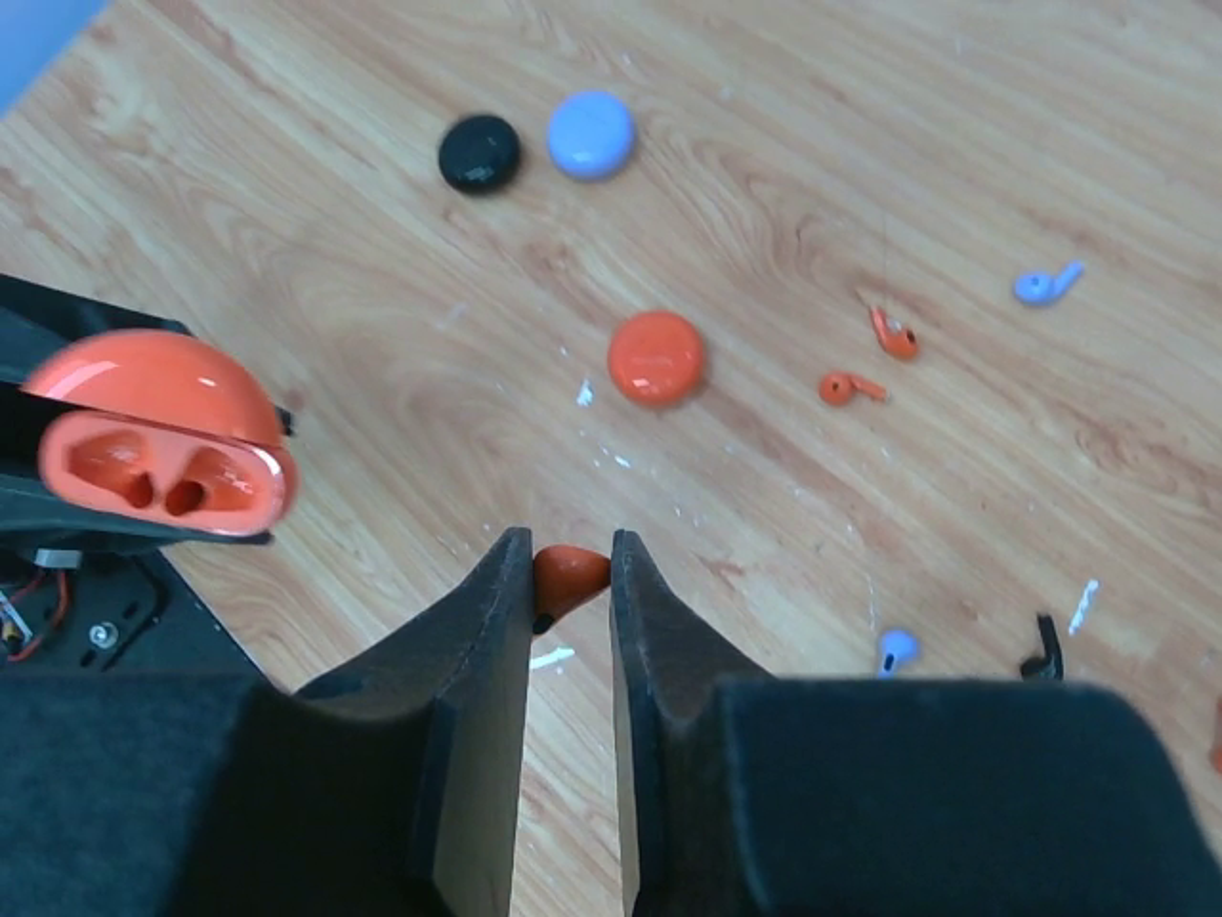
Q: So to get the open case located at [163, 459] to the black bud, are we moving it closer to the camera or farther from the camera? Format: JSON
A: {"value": "farther"}
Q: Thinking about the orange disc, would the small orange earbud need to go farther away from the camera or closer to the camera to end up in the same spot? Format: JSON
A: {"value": "farther"}
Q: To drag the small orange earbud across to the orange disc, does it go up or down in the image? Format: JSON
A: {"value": "up"}
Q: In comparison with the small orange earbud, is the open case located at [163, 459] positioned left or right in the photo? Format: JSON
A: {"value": "left"}
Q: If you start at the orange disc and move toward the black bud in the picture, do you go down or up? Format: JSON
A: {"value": "down"}
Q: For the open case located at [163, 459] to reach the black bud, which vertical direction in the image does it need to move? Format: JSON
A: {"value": "down"}
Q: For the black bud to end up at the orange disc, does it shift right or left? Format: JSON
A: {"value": "left"}
